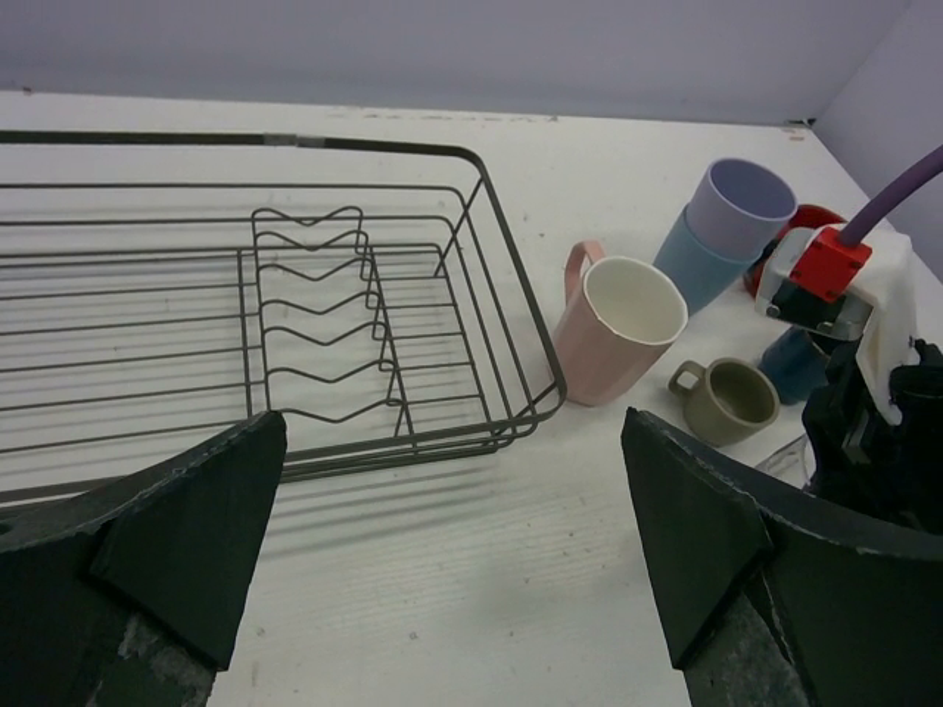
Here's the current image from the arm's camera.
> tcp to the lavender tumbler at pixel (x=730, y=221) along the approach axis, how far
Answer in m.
Only counting the approach direction, the lavender tumbler at pixel (x=730, y=221) is forward of the fingertip plane by 0.30 m.
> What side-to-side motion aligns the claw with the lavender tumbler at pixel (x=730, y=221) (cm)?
The left-right offset of the lavender tumbler at pixel (x=730, y=221) with respect to the end effector is 21 cm to the right.
